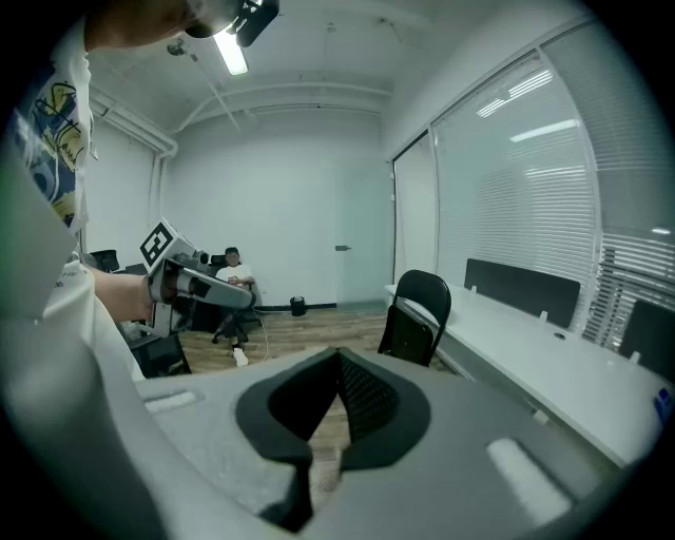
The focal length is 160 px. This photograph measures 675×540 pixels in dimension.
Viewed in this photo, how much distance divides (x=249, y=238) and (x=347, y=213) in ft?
4.959

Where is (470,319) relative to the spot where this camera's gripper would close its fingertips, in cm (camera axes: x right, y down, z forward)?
(67.9, 19.7, 54.6)

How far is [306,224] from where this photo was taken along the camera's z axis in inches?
88.99

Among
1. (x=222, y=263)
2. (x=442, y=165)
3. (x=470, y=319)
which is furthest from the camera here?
(x=222, y=263)

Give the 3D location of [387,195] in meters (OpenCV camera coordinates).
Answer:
(0.729, -1.108, 2.188)

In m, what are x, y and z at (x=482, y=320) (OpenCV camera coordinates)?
(0.727, 0.254, 0.621)

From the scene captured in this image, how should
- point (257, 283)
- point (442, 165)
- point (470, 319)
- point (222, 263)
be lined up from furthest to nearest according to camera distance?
point (257, 283), point (222, 263), point (442, 165), point (470, 319)

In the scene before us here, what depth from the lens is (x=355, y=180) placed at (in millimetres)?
2133

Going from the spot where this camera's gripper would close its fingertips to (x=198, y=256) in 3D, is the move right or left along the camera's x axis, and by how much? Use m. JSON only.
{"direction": "left", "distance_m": 0.223}

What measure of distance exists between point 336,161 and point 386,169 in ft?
2.466

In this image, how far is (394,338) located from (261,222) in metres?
2.266

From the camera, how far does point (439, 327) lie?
668 mm

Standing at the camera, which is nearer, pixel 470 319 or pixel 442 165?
pixel 470 319

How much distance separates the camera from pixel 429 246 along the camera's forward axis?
1.630 meters

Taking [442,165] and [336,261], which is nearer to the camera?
[442,165]

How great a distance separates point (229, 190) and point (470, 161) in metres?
2.972

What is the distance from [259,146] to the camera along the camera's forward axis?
77.46 inches

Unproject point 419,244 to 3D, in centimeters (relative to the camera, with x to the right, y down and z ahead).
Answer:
(98.9, -31.7, 181.7)

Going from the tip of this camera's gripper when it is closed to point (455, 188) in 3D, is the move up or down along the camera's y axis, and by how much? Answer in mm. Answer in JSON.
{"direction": "up", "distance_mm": 754}

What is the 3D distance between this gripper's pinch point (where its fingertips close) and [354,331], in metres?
1.966

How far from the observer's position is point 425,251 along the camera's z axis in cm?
171.5

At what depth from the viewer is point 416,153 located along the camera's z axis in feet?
5.203

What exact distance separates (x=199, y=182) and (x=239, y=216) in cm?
101.1

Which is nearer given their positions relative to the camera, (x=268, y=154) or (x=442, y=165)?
(x=442, y=165)

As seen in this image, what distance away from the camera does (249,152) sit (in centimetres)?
196.2

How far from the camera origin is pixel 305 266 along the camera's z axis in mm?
2370

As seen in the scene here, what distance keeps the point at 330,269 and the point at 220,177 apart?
7.574 ft
